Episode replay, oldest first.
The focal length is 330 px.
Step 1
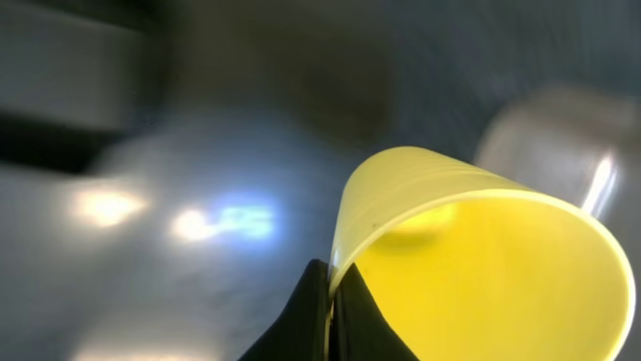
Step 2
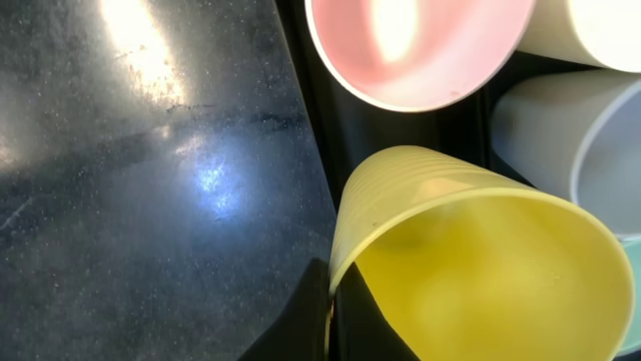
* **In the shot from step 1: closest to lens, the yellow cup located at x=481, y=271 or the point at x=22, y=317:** the yellow cup located at x=481, y=271
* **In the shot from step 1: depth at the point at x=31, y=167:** 20.9cm
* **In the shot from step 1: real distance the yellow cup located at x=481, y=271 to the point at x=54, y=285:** 27.1cm
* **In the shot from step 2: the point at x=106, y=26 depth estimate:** 19.2cm
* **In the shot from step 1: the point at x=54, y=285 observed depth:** 22.5cm
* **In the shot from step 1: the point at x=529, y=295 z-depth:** 12.4cm
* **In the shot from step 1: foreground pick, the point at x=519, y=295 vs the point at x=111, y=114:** the point at x=519, y=295
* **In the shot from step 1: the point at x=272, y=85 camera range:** 23.0cm
